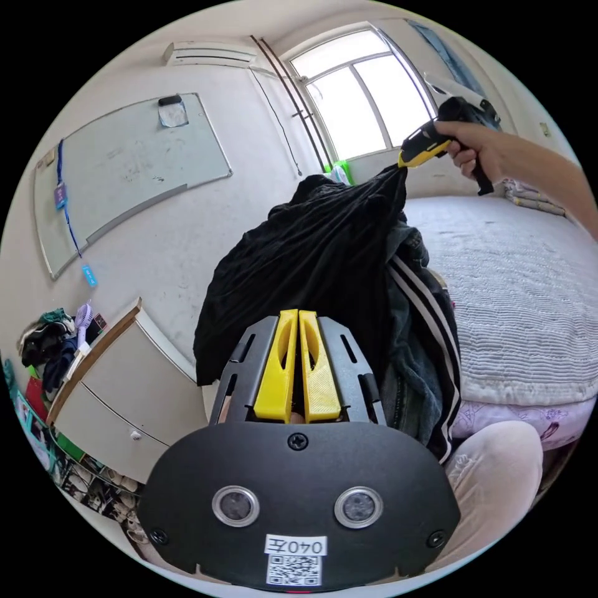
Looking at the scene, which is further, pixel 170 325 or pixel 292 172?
pixel 292 172

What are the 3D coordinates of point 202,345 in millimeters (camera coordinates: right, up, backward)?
(-169, -70, -263)

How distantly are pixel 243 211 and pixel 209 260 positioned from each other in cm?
40.2

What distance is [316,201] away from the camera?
0.967ft

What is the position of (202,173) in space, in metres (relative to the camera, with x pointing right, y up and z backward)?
(-0.588, 0.757, -0.754)

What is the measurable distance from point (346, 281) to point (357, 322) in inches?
1.91

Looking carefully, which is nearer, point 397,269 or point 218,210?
point 397,269

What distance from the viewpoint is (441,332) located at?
0.566 feet

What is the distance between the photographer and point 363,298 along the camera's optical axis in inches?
7.62

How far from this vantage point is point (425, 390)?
0.140 m

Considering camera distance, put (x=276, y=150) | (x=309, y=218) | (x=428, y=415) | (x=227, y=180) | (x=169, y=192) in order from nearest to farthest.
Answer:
1. (x=428, y=415)
2. (x=309, y=218)
3. (x=169, y=192)
4. (x=227, y=180)
5. (x=276, y=150)

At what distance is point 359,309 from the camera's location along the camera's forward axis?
19.3cm

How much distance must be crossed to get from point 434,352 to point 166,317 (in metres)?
1.034

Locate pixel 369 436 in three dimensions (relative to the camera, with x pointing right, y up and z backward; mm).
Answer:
(22, -44, -46)

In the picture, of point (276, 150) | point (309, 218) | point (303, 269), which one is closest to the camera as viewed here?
point (303, 269)

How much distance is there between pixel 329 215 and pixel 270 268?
125 millimetres

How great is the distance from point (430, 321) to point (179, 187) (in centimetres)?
115.9

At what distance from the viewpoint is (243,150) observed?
3.005 ft

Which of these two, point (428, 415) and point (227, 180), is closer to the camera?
point (428, 415)

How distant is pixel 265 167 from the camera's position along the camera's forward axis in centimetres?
107.5

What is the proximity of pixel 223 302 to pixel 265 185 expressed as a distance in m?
1.208

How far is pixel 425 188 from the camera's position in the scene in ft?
4.974

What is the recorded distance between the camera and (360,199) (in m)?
0.231
